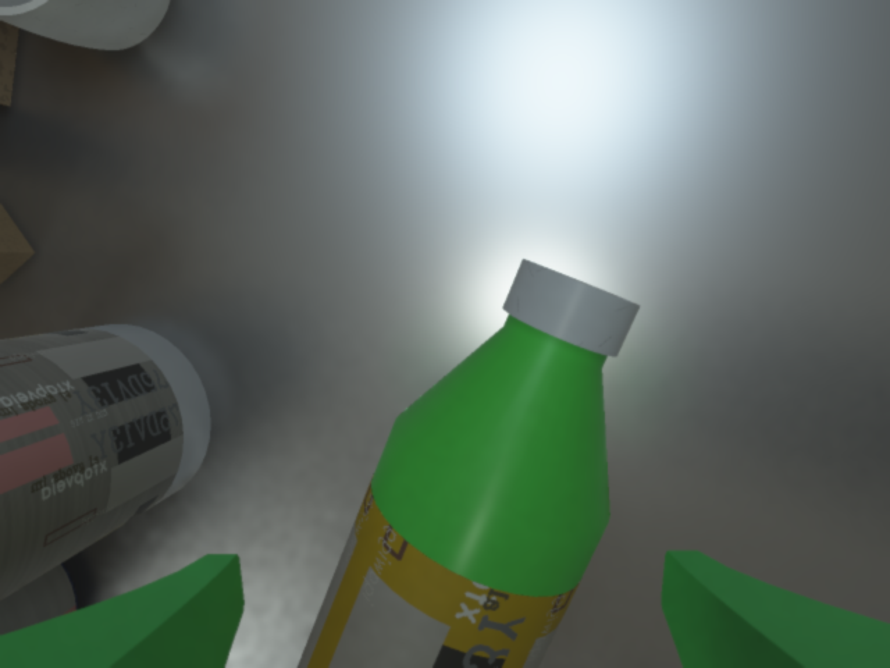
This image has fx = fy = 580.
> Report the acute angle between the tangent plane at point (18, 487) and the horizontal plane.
90 deg
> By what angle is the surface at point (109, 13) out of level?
86 deg
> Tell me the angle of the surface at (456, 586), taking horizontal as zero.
0 deg
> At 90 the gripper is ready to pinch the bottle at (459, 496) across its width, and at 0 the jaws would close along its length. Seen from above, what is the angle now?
68 deg
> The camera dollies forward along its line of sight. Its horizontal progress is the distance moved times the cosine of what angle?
78 deg
